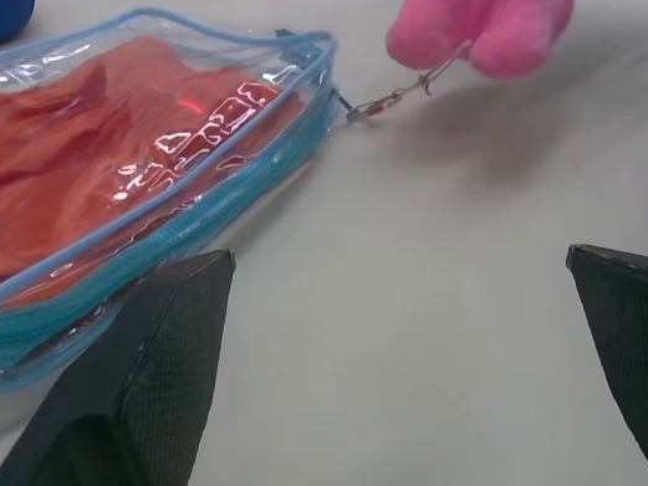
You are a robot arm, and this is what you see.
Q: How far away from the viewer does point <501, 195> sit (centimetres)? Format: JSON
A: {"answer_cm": 23.2}
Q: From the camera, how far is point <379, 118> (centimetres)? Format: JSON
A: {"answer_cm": 27.9}
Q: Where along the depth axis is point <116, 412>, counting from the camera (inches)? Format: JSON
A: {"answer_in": 2.2}
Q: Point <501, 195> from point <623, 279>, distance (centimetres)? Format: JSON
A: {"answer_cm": 15.9}
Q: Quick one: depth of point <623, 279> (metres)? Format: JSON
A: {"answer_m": 0.080}
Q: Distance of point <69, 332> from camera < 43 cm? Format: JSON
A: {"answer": true}
